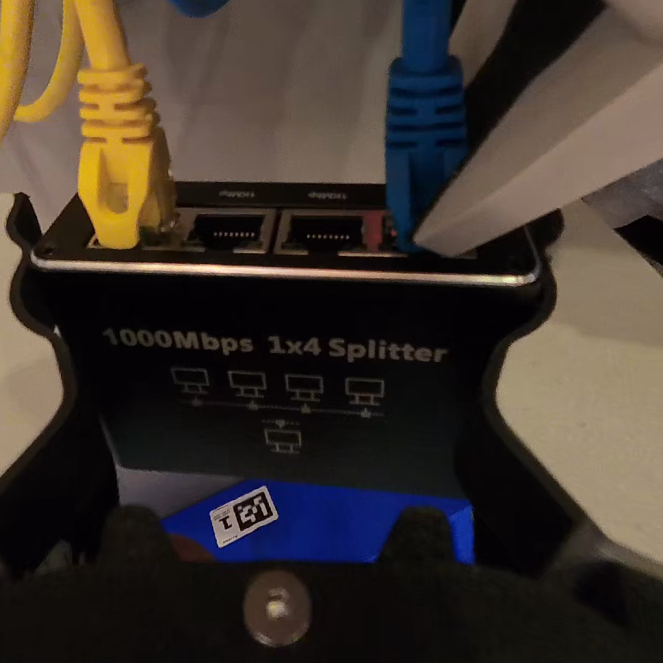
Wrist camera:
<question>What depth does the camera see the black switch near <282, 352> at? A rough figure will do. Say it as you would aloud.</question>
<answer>Ninety-seven millimetres.</answer>
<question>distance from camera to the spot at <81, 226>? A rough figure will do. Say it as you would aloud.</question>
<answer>Ninety-three millimetres.</answer>
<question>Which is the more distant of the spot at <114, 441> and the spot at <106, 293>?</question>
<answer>The spot at <114, 441>.</answer>
